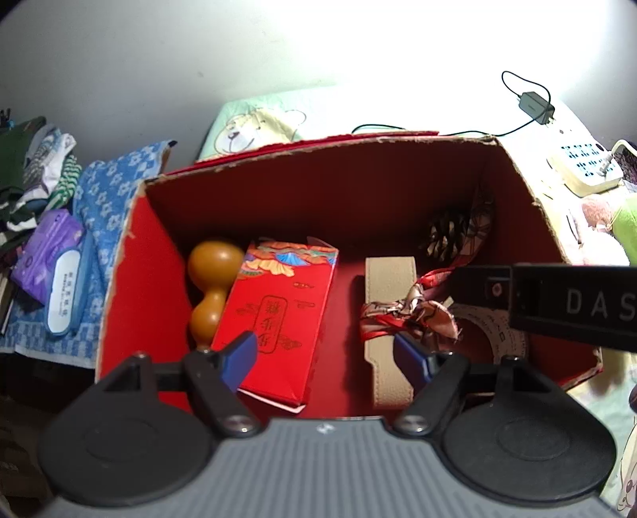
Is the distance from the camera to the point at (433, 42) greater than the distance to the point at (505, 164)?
yes

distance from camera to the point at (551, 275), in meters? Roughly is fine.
Looks like 0.07 m.

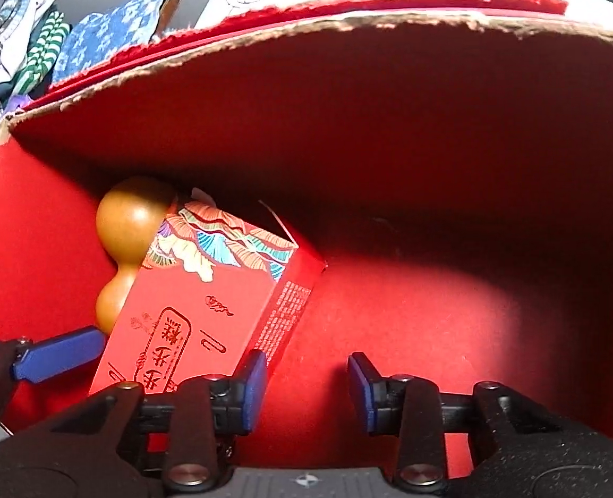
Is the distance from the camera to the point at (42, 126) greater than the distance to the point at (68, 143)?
no

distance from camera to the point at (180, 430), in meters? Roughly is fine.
Looks like 0.07 m.

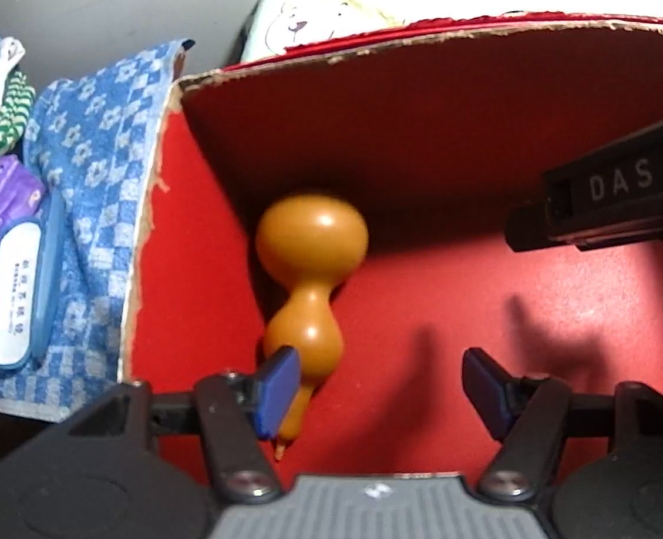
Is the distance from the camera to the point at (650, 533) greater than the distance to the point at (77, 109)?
no

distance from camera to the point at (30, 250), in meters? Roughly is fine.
Looks like 0.43 m.

